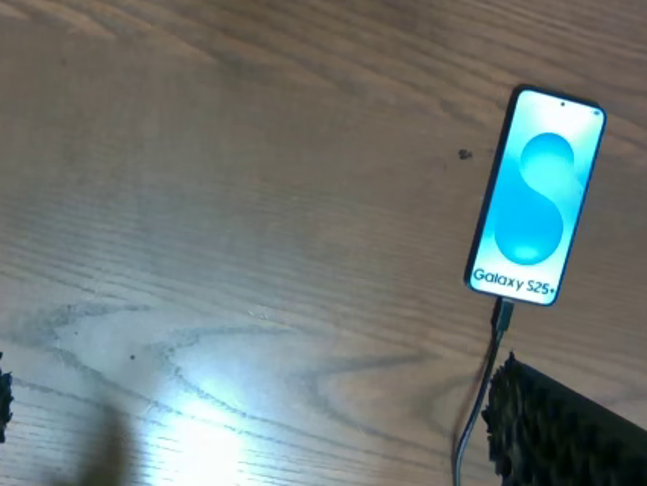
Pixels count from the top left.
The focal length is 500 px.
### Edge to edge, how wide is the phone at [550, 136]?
Roughly 75mm.

